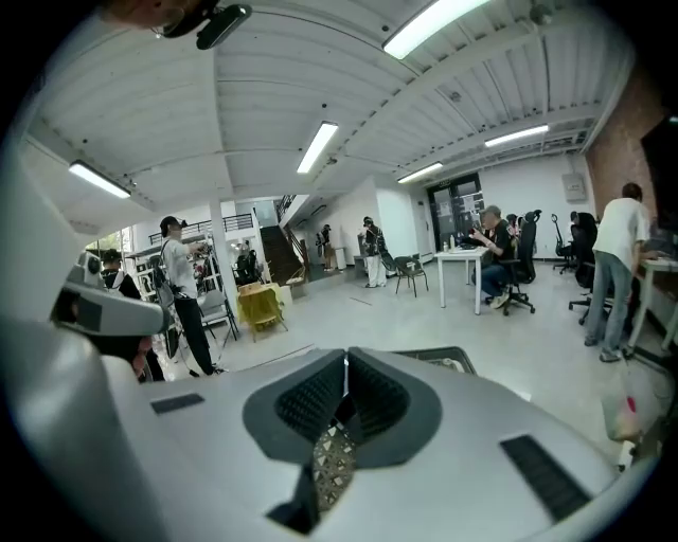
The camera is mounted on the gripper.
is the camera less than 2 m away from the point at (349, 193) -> nope
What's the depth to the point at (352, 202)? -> 4.75 m
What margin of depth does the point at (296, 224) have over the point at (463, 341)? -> 4.37 m
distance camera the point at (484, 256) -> 1.69 m
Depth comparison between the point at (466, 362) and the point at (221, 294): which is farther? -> the point at (221, 294)
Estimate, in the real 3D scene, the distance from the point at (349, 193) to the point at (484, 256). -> 4.14 m
